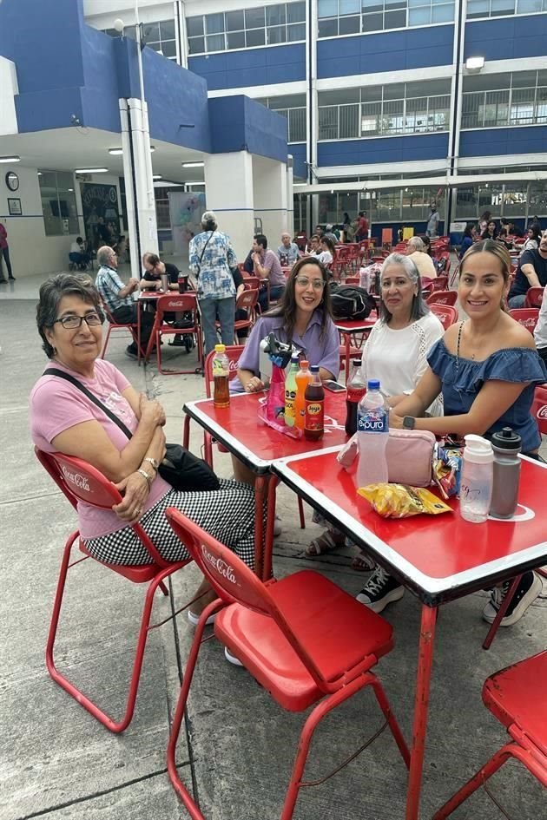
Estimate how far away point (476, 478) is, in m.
1.482
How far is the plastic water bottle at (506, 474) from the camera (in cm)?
150.2
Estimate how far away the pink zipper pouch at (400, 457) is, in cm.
165.3
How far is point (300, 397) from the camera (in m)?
2.166
